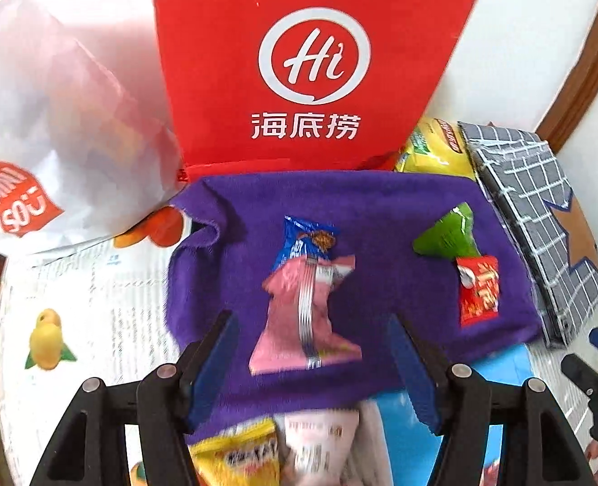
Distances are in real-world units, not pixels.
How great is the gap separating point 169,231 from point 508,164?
46.9 centimetres

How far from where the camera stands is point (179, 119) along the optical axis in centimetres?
19.4

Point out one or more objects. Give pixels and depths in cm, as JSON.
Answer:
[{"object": "tabletop", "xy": [93, 292], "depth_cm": 21.4}, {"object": "purple cloth", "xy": [364, 202], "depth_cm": 29.4}]

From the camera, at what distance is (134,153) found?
0.206 metres

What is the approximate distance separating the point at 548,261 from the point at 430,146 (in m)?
0.210

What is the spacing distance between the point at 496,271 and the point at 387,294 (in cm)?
12.2

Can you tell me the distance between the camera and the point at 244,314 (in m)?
0.221

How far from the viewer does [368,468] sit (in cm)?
15.5

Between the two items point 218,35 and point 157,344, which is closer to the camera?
point 218,35

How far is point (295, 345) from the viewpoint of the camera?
18.0 centimetres

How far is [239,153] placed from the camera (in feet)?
0.794

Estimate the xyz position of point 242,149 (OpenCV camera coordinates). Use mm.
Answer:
(-52, -85, 239)

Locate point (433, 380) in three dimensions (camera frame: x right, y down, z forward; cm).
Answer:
(3.9, 4.1, 6.7)

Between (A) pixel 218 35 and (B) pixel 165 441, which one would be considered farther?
(A) pixel 218 35

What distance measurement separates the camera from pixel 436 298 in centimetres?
24.7

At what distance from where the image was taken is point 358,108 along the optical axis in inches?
8.49

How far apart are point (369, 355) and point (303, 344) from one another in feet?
0.225

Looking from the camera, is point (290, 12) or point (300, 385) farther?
point (300, 385)
